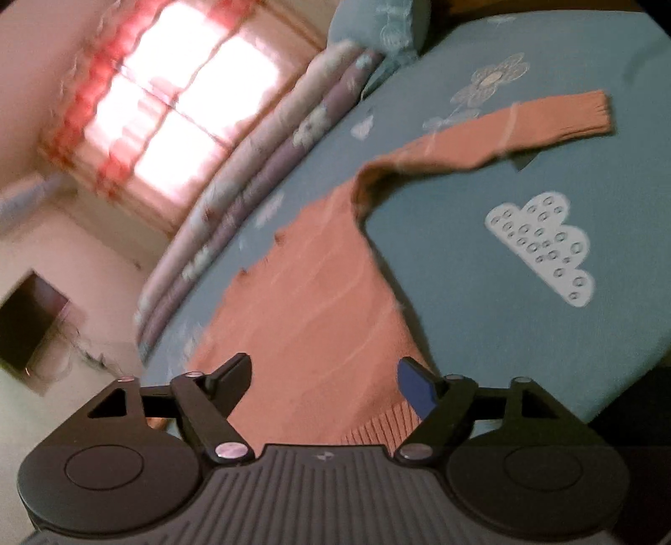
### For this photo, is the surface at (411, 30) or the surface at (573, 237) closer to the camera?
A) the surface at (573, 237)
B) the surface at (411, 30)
A)

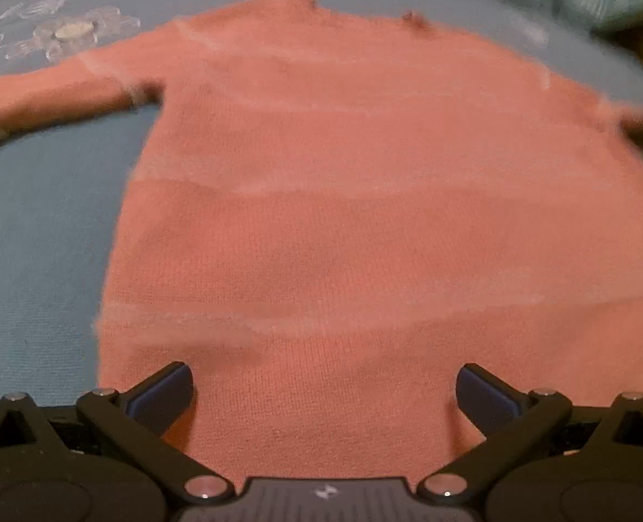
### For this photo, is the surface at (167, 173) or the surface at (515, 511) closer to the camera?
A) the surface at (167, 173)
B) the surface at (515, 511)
B)

